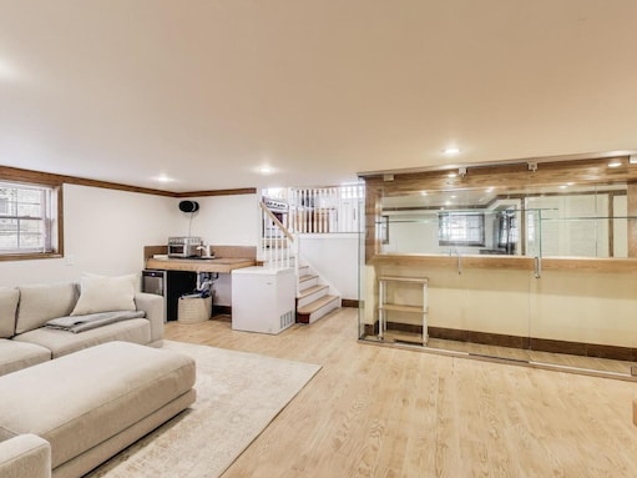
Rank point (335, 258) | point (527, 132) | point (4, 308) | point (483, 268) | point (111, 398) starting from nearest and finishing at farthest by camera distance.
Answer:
point (111, 398) < point (527, 132) < point (4, 308) < point (483, 268) < point (335, 258)

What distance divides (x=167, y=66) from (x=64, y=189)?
148 inches

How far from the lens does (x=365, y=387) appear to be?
8.81 ft

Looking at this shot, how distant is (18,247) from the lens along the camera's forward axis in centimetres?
392

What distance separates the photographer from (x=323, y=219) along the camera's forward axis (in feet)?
22.2

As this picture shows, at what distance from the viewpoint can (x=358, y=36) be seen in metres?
1.16

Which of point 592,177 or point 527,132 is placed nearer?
point 527,132

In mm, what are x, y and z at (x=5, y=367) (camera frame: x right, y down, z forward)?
(-2239, 924, 2357)

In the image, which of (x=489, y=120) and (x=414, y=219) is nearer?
(x=489, y=120)

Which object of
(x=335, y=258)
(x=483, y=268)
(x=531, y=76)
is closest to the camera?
(x=531, y=76)

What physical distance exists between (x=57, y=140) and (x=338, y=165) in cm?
250

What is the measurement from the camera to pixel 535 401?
7.80 feet

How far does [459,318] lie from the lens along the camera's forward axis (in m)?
3.75

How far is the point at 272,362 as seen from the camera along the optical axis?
3.22m

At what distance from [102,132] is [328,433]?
9.08ft

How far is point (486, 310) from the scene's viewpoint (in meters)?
3.61

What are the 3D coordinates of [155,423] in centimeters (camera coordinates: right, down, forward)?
(-108, 123, 211)

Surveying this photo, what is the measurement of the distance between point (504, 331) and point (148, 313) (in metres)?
4.17

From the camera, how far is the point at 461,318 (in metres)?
3.73

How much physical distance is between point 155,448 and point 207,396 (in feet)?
2.00

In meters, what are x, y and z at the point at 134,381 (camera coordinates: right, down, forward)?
(-1.15, 0.90, 2.01)

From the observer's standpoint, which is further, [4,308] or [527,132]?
[4,308]

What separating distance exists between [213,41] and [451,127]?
1662 mm
